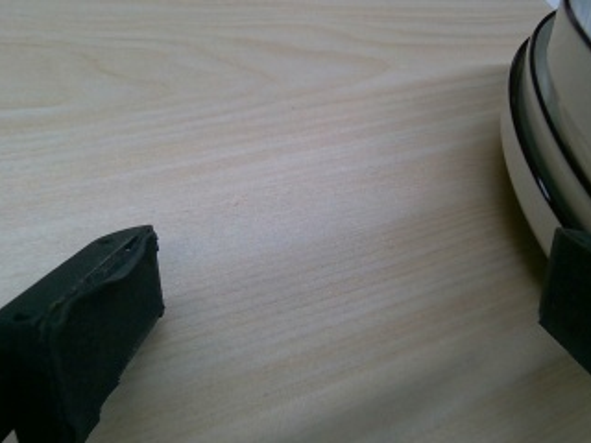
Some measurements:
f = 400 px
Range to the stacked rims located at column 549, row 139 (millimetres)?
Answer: That's 112 mm.
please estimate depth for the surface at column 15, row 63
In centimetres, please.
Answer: The depth is 13.6 cm.
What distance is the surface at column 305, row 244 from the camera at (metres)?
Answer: About 0.126 m.
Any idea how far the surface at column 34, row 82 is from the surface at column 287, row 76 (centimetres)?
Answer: Around 8.8 cm, point to point.
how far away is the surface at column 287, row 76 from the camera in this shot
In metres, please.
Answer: Estimated at 0.161 m.
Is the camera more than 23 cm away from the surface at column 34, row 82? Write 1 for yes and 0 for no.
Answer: 0
